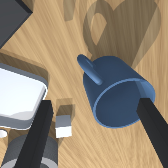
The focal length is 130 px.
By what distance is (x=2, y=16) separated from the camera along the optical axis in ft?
0.415

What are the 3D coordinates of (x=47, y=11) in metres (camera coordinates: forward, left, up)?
(0.155, 0.045, 0.091)

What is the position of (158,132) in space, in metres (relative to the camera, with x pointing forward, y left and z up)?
(0.095, -0.055, -0.036)

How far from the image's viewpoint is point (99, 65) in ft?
0.596

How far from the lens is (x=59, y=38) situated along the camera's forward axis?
174mm

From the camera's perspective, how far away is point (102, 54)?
199 millimetres

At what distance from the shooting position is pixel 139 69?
0.740ft

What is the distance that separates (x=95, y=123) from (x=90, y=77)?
172 mm

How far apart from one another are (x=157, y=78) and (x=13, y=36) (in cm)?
25.5

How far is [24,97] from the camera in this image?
21.1 centimetres

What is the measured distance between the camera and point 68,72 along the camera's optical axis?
204mm

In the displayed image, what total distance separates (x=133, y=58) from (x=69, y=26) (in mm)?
118

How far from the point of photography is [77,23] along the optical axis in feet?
0.552

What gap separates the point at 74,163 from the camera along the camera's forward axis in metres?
0.355

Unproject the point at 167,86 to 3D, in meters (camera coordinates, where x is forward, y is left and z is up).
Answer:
(0.260, -0.171, -0.004)
